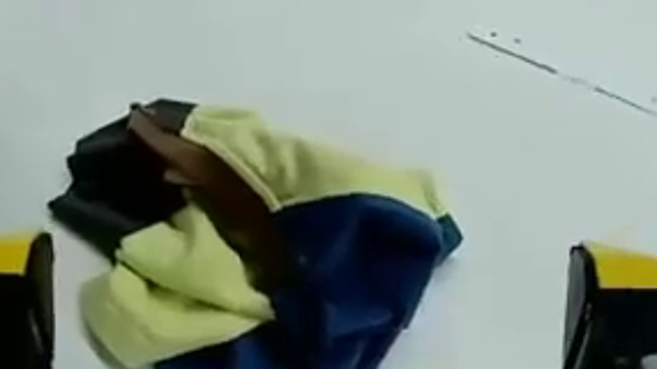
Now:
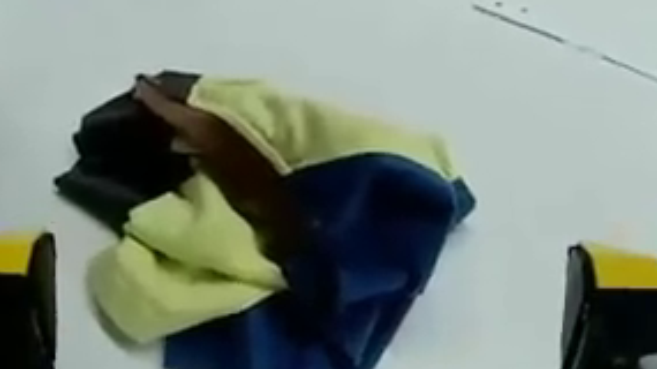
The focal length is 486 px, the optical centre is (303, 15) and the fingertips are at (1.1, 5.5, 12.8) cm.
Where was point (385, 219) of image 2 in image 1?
[372, 257]
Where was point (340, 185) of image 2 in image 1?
[328, 223]
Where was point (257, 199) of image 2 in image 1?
[247, 232]
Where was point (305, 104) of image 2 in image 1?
[296, 143]
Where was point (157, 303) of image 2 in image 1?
[148, 330]
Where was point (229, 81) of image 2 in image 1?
[222, 114]
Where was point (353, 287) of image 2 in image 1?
[340, 321]
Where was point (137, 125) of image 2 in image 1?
[130, 153]
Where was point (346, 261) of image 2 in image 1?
[333, 296]
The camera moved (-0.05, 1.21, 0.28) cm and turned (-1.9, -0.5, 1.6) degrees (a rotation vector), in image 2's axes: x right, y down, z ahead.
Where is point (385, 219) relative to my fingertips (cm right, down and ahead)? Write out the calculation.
In image 1: (372, 257)
Lens distortion: too large to triangulate
Depth by eye ≈ 20.9 cm
Right of the camera ≈ 3.8 cm
Down from the camera ≈ 9.4 cm
From the fingertips = (right, down, depth) - fingertips = (3.8, 9.4, 20.9) - (1.1, 5.5, 12.8) = (2.7, 3.9, 8.1) cm
Would the fingertips close on that exact spot? no
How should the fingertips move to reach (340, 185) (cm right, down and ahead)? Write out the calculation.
In image 1: (328, 223)
Lens distortion: too large to triangulate
Depth by eye ≈ 21.2 cm
Right of the camera ≈ 1.7 cm
Down from the camera ≈ 7.8 cm
From the fingertips = (right, down, depth) - fingertips = (1.7, 7.8, 21.2) - (1.1, 5.5, 12.8) = (0.6, 2.3, 8.4) cm
Would the fingertips close on that exact spot? no
